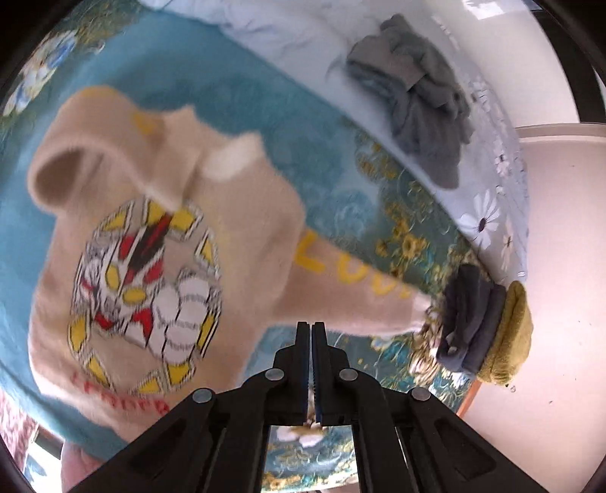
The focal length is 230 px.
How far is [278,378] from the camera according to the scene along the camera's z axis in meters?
0.077

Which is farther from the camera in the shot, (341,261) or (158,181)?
(341,261)

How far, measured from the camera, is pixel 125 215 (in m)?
0.197

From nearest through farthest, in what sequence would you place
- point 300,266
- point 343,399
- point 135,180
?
1. point 343,399
2. point 135,180
3. point 300,266

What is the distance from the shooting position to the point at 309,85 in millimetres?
249

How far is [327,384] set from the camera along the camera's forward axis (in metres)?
0.079

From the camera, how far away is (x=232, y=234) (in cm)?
24.8

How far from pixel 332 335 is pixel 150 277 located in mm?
257

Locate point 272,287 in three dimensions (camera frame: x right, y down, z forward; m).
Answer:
(-0.037, 0.031, 0.270)

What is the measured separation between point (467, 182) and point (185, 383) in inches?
23.92

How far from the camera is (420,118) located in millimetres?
218

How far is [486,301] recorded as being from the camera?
0.397m

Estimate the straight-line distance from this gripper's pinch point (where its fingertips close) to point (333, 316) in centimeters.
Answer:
19.5

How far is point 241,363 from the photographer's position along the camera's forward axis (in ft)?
0.860

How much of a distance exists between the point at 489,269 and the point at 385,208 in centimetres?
41.6

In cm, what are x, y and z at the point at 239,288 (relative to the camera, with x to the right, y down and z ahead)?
(-7.4, 3.1, 25.6)

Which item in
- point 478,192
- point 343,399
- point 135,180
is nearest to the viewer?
point 343,399

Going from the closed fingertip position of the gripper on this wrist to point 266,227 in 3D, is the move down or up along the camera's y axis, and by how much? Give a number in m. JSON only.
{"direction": "up", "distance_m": 0.072}

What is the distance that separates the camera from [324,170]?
28.9 cm

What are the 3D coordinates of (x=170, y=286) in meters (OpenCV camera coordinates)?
(-0.147, 0.028, 0.225)

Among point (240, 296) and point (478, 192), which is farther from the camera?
point (478, 192)

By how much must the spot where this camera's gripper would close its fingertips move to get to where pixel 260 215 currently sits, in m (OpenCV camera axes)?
(-0.049, -0.085, 0.125)

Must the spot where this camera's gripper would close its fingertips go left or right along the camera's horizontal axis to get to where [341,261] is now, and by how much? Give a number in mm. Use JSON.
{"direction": "right", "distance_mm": 50}

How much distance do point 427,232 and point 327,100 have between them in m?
0.287

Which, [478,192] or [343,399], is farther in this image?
[478,192]

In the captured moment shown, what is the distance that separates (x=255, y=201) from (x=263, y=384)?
21.4 centimetres

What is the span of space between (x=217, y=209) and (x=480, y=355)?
55.7cm
